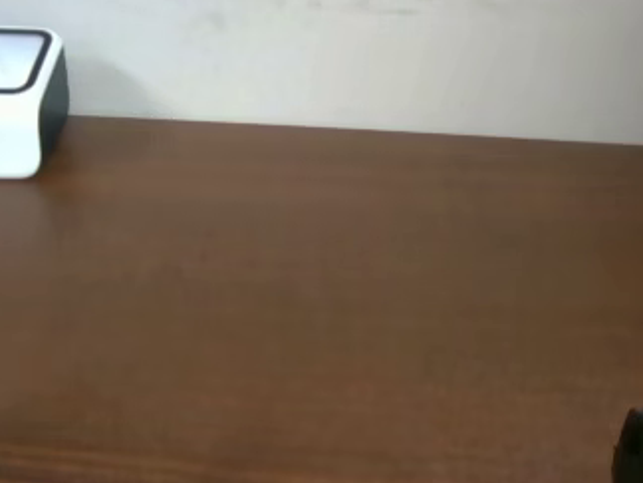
**How far away does point column 423, row 362 sit from the point where this was shot? Give it in millimeters. Digits only.**
360

**How far away does point column 106, row 378 sit from the point where this was shot? Give it in millimeters. Digits only.**
333

**How far away does point column 122, row 426 sit from the point where this was shot? Give it in millimeters. Digits only.**
308

**How far away does point column 360, row 322 sit from the point where this was shot? Give it in millimeters. Digits only.**
384

